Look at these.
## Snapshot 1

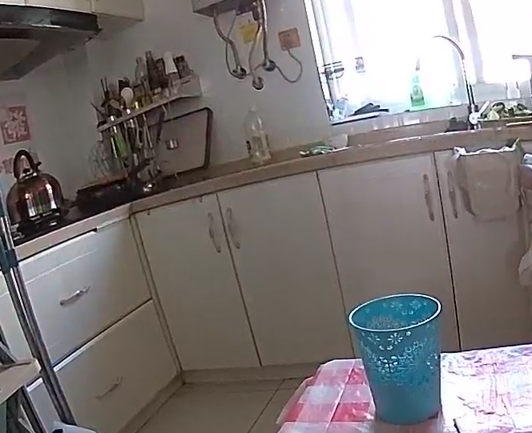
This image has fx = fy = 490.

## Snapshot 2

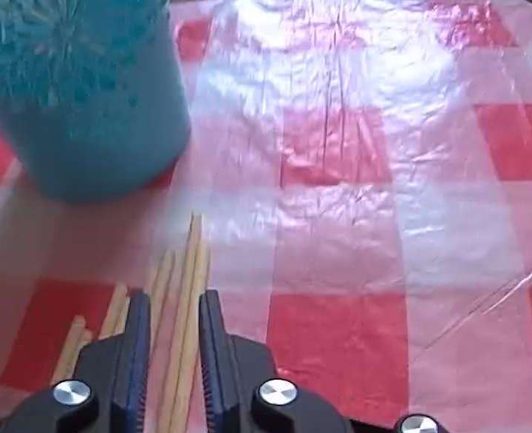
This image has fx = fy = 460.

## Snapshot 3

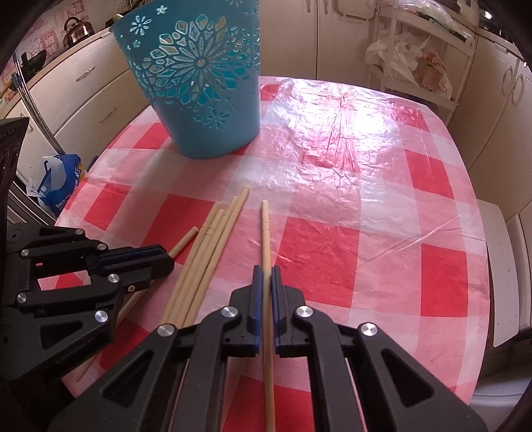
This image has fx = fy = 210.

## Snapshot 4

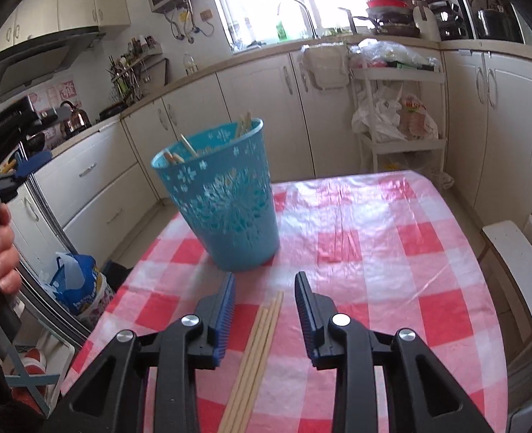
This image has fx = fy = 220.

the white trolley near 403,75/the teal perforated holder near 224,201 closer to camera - the teal perforated holder
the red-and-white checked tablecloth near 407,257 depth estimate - 22 cm
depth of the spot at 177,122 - 112 cm
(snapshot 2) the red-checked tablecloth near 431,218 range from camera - 19 cm
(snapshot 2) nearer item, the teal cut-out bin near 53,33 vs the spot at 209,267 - the teal cut-out bin near 53,33
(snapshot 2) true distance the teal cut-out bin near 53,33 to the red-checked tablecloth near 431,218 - 17 cm
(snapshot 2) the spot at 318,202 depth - 21 cm
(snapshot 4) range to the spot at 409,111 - 72 cm
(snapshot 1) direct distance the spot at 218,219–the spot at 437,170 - 76 cm
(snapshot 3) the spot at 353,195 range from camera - 15 cm
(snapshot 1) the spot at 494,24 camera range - 183 cm
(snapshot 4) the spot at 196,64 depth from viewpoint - 132 cm
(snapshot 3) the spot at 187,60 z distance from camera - 10 cm
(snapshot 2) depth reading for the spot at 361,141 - 23 cm
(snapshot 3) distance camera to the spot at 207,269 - 13 cm
